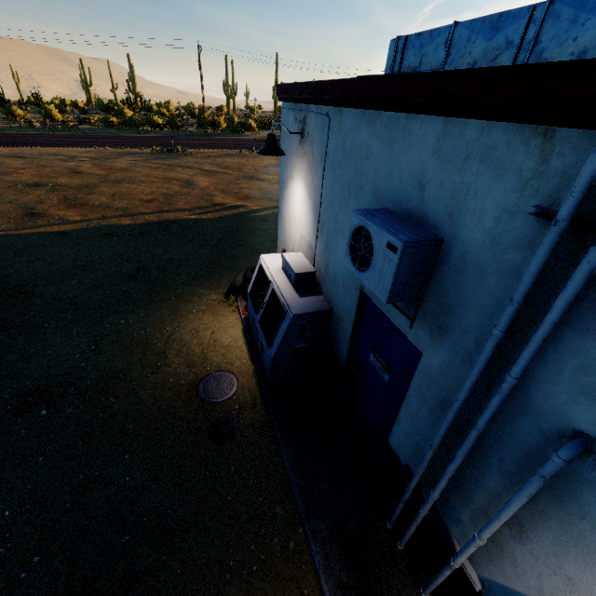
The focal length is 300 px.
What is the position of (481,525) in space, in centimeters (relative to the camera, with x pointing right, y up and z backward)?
(142, -176, -230)

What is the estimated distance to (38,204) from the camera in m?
12.7

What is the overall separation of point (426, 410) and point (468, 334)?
0.95 meters

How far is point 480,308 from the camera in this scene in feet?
6.81

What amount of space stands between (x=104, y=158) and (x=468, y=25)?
23906 mm

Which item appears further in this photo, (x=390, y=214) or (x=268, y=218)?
(x=268, y=218)

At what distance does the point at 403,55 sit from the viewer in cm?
381

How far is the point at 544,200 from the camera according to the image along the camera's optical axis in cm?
162

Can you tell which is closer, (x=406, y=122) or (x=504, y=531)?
(x=504, y=531)

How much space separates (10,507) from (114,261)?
6.66 meters

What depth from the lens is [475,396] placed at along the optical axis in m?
2.21

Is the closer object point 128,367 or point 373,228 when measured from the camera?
point 373,228

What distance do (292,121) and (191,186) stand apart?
12.8 metres

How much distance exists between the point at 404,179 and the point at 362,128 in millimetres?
927

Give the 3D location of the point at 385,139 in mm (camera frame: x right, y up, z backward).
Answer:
(825, 1504, -2822)

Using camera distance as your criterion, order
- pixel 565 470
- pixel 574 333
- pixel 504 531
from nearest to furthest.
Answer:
pixel 574 333
pixel 565 470
pixel 504 531

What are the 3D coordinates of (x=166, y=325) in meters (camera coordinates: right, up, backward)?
(-2.84, -0.59, -6.42)

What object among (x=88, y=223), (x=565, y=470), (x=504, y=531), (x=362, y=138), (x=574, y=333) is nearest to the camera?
(x=574, y=333)

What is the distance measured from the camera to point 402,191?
105 inches

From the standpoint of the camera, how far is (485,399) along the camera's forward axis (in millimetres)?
2133

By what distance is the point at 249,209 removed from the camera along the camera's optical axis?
43.9 feet

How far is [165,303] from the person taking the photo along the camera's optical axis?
7.20m

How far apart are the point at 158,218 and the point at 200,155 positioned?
1371 centimetres
